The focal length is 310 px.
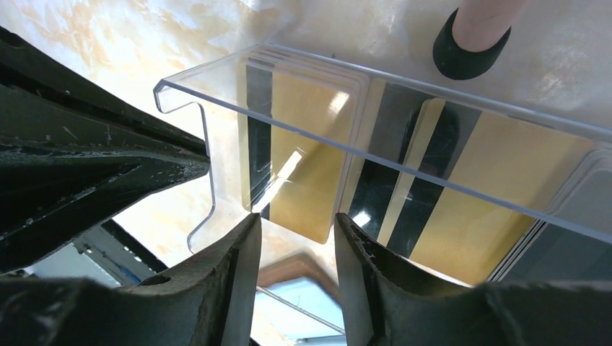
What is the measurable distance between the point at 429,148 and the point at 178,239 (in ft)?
0.843

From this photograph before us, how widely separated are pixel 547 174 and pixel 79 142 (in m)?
0.151

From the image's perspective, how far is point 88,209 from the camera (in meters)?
0.116

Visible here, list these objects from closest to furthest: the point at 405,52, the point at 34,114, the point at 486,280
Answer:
the point at 34,114, the point at 405,52, the point at 486,280

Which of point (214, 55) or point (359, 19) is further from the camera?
point (214, 55)

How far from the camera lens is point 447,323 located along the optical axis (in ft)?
0.132

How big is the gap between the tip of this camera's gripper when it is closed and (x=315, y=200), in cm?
1.3

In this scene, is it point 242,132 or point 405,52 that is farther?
point 242,132

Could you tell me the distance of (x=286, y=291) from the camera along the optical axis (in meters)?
0.244

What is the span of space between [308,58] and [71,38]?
0.181 m

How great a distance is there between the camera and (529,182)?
0.116 metres

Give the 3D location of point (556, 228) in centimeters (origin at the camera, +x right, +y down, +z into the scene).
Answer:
(8.6, 1.8, 10.6)

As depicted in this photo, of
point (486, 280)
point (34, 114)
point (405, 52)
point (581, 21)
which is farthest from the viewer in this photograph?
point (486, 280)

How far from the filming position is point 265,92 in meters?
0.131

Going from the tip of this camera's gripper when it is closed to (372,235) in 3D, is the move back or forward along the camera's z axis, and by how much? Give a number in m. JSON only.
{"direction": "forward", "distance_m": 0.020}

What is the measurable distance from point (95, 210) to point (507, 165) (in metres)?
0.157

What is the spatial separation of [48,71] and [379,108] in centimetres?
11.1

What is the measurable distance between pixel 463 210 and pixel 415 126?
0.043 m

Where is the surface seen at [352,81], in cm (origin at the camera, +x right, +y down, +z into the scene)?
(1.8, -3.7, 12.3)

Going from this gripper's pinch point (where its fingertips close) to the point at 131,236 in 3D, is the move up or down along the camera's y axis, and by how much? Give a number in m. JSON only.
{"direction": "down", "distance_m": 0.051}

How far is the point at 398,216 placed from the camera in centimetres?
15.3

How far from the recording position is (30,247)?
104mm

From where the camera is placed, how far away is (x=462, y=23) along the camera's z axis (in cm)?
8.1

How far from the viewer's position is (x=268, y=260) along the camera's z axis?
248 millimetres

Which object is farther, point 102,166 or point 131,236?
point 131,236

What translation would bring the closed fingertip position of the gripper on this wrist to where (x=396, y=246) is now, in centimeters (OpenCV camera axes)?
(5.1, 1.7, 1.4)

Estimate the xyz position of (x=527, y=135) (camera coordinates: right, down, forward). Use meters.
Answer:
(0.078, -0.014, 0.109)
